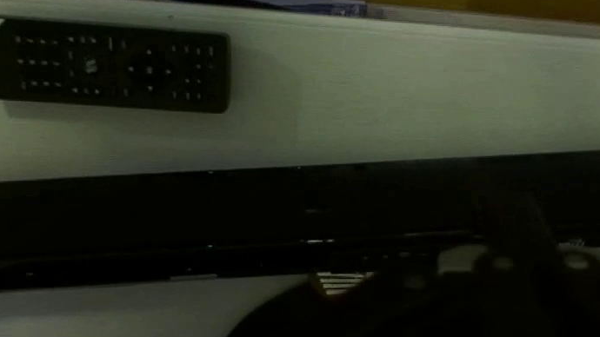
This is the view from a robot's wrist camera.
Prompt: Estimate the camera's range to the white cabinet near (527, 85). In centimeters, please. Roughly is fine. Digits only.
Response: 45

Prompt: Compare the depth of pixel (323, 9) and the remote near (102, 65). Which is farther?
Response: pixel (323, 9)

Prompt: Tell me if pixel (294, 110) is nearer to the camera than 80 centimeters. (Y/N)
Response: Y

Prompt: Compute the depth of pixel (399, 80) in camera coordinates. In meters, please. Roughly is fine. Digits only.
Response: 0.46

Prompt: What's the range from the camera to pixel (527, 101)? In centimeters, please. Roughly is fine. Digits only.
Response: 46

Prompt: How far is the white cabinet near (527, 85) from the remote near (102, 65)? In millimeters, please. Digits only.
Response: 301

